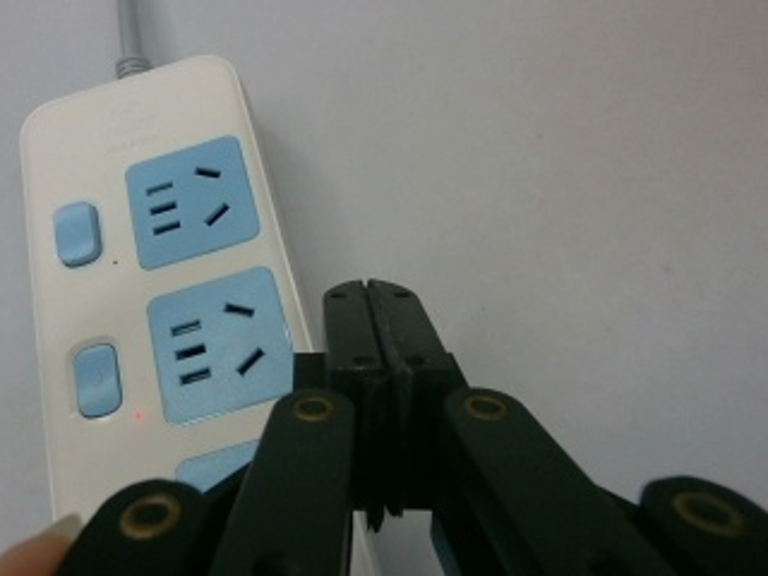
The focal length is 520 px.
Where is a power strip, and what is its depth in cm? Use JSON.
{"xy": [169, 318], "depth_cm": 13.7}
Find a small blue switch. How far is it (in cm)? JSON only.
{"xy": [78, 231], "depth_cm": 14.8}
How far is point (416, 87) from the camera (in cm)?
18.8
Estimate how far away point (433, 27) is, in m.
0.196
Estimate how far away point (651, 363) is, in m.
0.149
